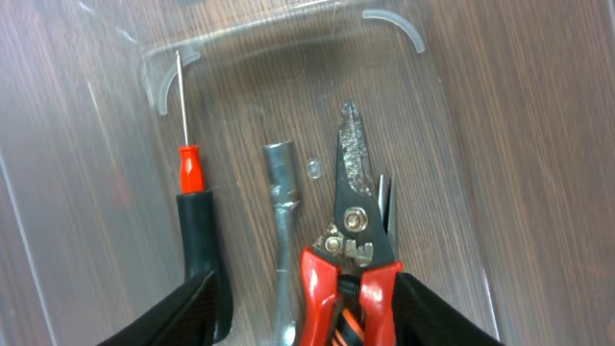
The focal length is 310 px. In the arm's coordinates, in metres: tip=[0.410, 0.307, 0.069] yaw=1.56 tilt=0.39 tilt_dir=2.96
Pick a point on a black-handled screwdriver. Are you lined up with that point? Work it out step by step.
Black-handled screwdriver: at (195, 200)
Spot straight below the gripper: (295, 229)
Gap right in the image ~ -0.049 m
Gap up in the image ~ 0.017 m
Image right, in the arm's axes = (cos(yaw), sin(yaw)) = (cos(1.56), sin(1.56)) = (0.011, 1.000)
Image up, in the arm's axes = (-sin(yaw), cos(yaw)) = (-1.000, 0.011)
Move = gap right * image right + gap up * image up = -0.049 * (0.011, 1.000) + 0.017 * (-1.000, 0.011) = (-0.018, -0.049) m
Goal = tip + move = (0.410, 0.307) + (-0.018, -0.049) = (0.392, 0.258) m
Distance to move = sqrt((-0.018)**2 + (-0.049)**2) = 0.052 m
Lined up (within 0.02 m)? 0.052 >= 0.02, so no
